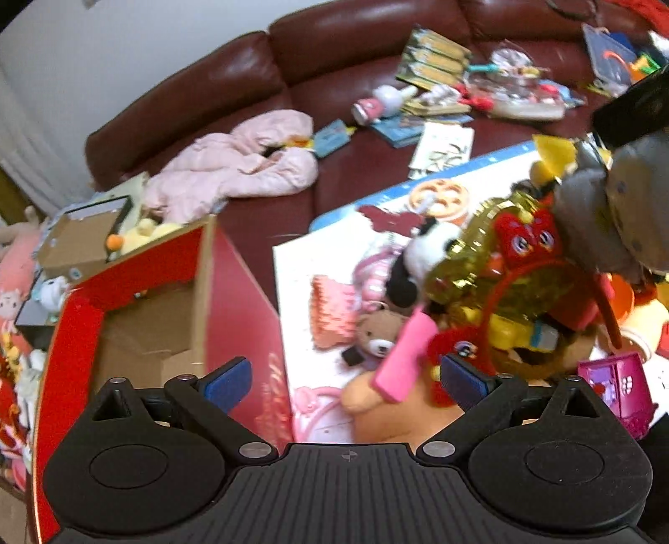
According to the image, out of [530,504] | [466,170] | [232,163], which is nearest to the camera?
[530,504]

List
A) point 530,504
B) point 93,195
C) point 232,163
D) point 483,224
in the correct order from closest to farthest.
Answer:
point 530,504, point 483,224, point 232,163, point 93,195

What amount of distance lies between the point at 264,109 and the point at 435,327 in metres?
0.951

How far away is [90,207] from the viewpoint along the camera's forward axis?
0.753 meters

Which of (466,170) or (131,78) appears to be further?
(131,78)

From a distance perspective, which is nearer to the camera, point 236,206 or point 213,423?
point 213,423

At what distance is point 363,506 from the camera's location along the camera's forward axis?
4.4cm

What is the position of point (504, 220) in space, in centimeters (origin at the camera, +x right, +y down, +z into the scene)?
(13.3, -5.5, 24.1)

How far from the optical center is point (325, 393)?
1.228 feet

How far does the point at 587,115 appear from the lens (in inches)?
26.06

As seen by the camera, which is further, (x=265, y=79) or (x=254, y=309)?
(x=265, y=79)

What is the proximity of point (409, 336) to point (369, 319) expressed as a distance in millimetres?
53

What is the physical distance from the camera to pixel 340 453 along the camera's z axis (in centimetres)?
6.0

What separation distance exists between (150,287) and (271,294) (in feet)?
0.725

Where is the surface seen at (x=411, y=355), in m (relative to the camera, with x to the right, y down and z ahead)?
(0.058, 0.065, 0.278)

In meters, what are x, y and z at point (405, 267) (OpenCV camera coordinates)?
(0.058, -0.017, 0.312)

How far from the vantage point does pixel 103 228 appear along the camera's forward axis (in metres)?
0.708

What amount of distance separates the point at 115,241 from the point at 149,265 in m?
0.449

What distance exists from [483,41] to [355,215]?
36.65 inches

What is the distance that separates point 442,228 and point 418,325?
0.317ft

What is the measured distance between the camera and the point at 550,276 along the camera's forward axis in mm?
236

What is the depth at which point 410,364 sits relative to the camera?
0.272m

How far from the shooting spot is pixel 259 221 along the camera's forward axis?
0.719m
